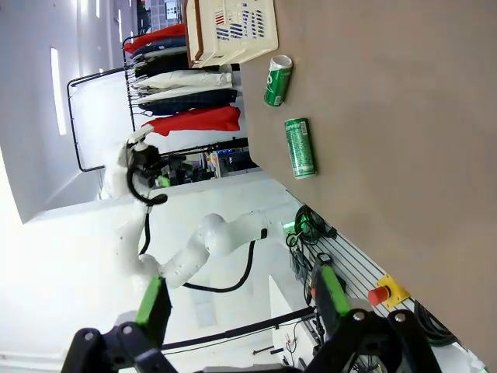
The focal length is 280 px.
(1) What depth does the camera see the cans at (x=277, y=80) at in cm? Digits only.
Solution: 63.1
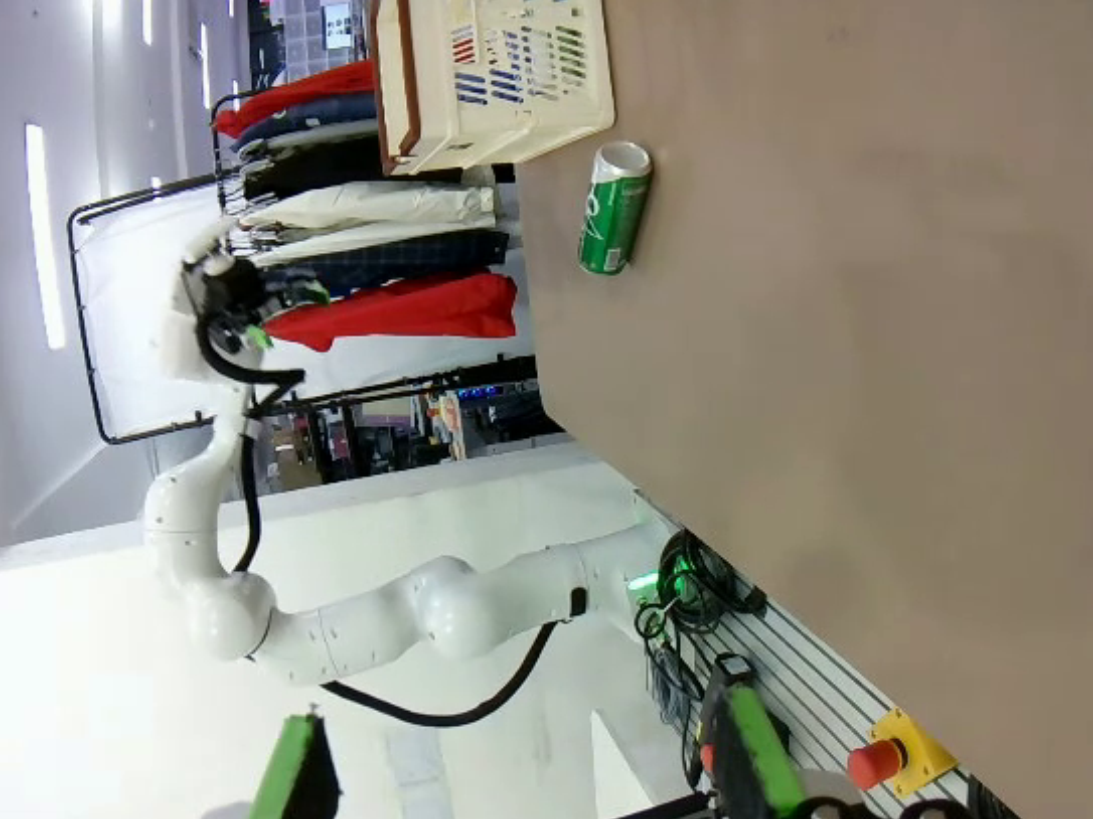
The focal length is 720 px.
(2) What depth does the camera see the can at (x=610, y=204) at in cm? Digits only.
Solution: 62.8
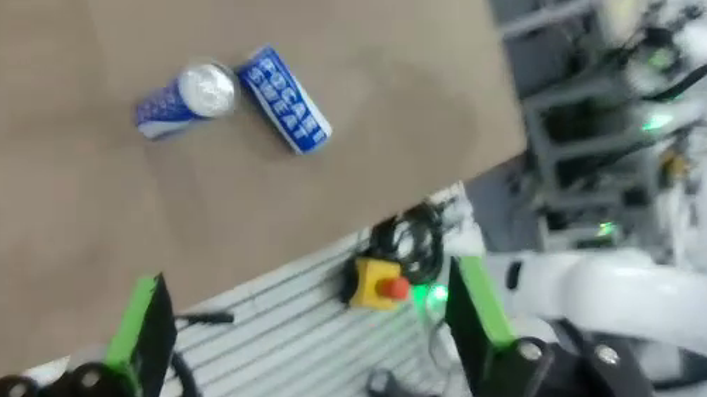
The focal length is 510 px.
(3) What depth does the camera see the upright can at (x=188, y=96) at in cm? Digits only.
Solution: 41.9
